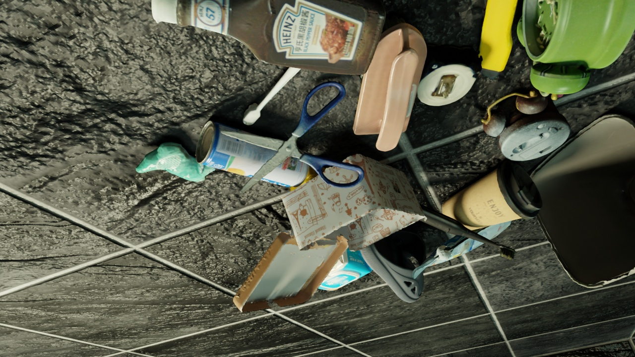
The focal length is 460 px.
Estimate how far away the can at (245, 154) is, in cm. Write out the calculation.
Opposite edges: (198, 139), (307, 176)
Physical size parallel to the image plane ≈ 14.3 cm
Apparent size = √((307 − 198)² + (176 − 139)²) = 115 px
Distance from the camera = focal length × physical size ÷ apparent size = 460 × 14.3 ÷ 115 = 57.2 cm
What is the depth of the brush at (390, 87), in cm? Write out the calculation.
Opposite edges: (410, 24), (376, 148)
Physical size parallel to the image plane ≈ 13.5 cm
Apparent size = √((410 − 376)² + (148 − 24)²) = 129 px
Distance from the camera = focal length × physical size ÷ apparent size = 460 × 13.5 ÷ 129 = 48.1 cm
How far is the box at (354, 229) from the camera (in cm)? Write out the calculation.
Opposite edges: (233, 301), (406, 177)
Physical size parallel to the image plane ≈ 30.3 cm
Apparent size = √((406 − 233)² + (301 − 177)²) = 213 px
Distance from the camera = focal length × physical size ÷ apparent size = 460 × 30.3 ÷ 213 = 65.4 cm
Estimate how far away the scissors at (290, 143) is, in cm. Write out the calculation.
Opposite edges: (221, 130), (337, 103)
Physical size parallel to the image plane ≈ 13.6 cm
Apparent size = √((337 − 221)² + (130 − 103)²) = 119 px
Distance from the camera = focal length × physical size ÷ apparent size = 460 × 13.6 ÷ 119 = 52.6 cm
